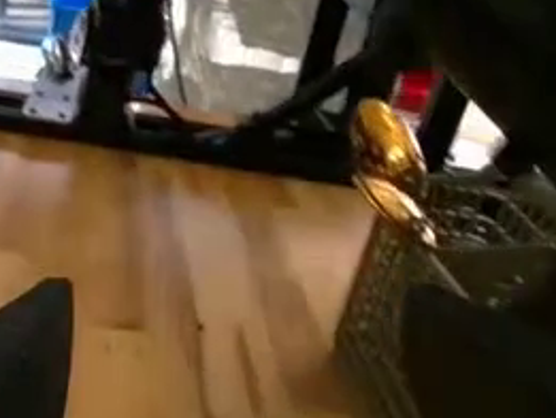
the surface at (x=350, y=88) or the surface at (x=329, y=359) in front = The surface at (x=329, y=359)
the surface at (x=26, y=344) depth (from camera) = 3.1 inches
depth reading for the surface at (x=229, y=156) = 30.1 inches
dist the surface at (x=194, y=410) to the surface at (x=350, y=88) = 17.2 inches
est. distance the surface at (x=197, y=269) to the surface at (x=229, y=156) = 8.9 inches
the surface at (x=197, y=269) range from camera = 22.3 inches
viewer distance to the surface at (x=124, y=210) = 24.5 inches
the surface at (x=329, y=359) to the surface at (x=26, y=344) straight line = 17.6 inches
